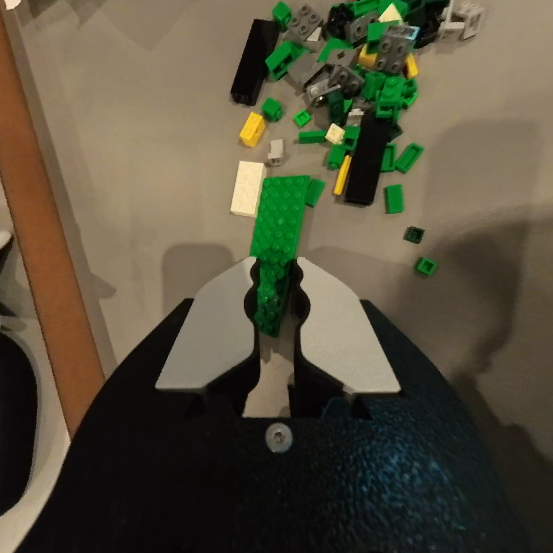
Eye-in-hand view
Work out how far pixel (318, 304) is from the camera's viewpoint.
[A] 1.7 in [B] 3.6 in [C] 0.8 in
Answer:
B
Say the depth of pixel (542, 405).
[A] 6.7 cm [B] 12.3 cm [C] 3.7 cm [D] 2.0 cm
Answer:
B
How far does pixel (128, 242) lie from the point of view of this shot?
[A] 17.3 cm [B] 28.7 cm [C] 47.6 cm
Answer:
A
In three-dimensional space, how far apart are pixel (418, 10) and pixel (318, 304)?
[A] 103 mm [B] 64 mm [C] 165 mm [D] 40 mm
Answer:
C
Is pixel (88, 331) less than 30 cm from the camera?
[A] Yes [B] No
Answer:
A
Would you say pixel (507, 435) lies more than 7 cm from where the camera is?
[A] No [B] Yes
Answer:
B
